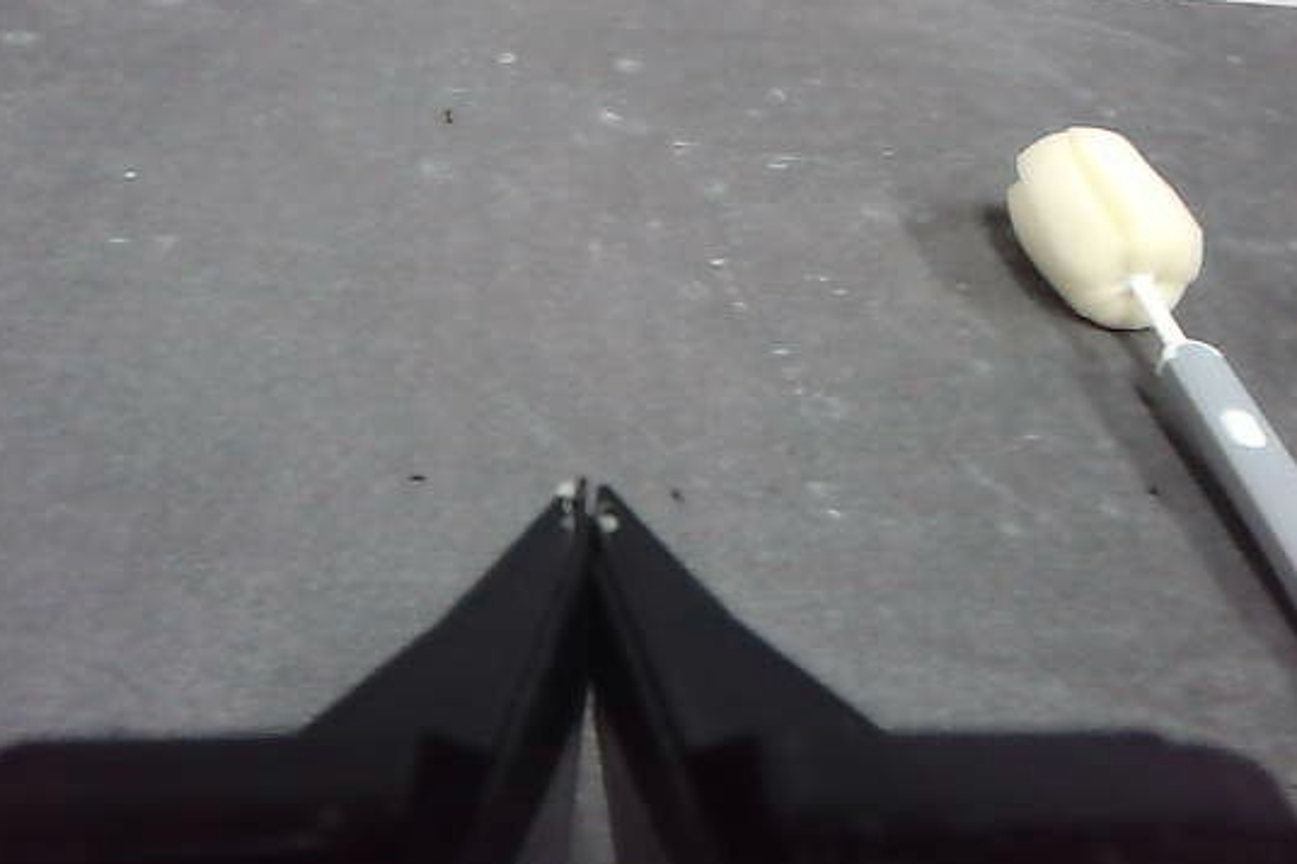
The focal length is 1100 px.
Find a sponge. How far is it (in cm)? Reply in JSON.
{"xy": [1097, 221], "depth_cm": 39.4}
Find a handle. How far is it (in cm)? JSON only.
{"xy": [1271, 492], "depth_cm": 30.7}
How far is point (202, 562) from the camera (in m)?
0.27
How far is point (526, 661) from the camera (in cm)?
8.9
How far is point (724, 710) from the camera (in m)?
0.08
